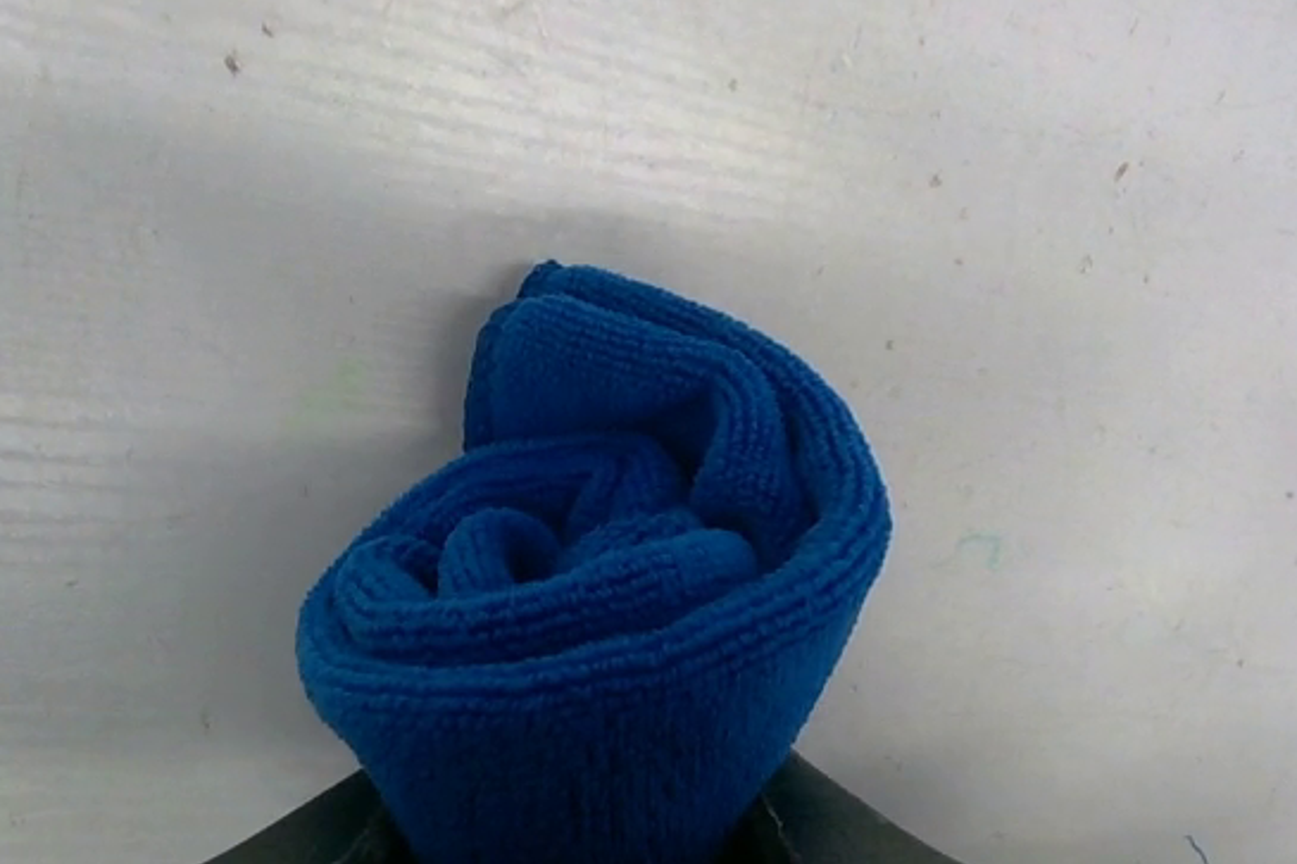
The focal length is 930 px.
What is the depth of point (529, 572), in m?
0.11
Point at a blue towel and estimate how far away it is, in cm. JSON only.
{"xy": [572, 650], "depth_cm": 8.5}
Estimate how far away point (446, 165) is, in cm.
14.0
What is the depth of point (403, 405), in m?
0.15
